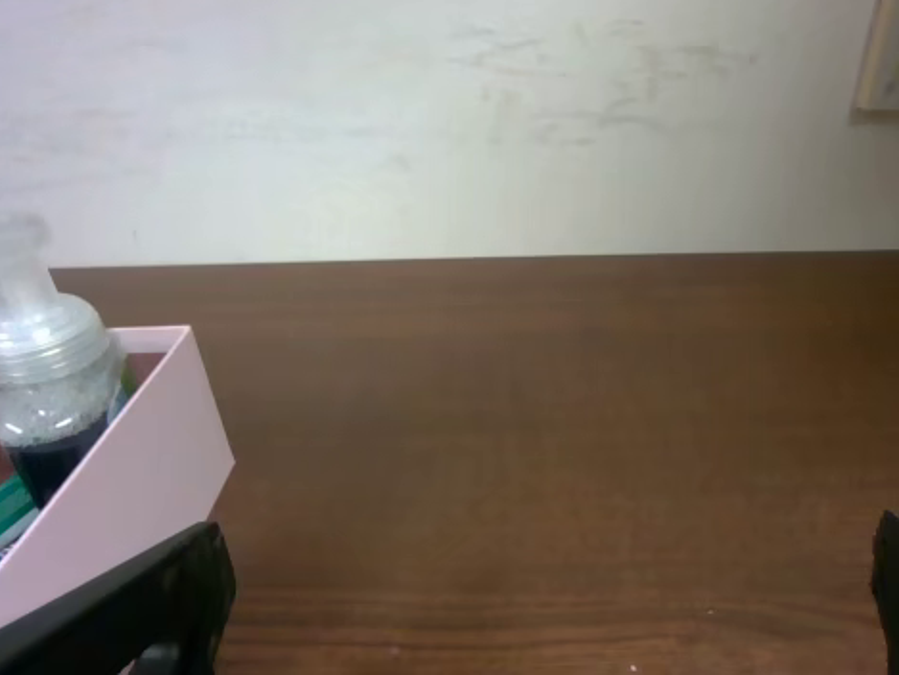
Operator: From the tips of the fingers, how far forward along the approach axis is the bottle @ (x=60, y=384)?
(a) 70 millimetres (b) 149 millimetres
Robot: b
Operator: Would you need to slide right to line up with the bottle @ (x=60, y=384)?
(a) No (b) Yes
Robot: a
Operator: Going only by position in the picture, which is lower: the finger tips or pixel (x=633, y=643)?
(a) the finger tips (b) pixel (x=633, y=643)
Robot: b
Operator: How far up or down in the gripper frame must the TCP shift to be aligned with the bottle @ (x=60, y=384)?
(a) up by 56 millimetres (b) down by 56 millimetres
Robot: b
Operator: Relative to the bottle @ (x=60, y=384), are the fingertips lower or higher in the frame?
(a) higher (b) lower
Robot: b
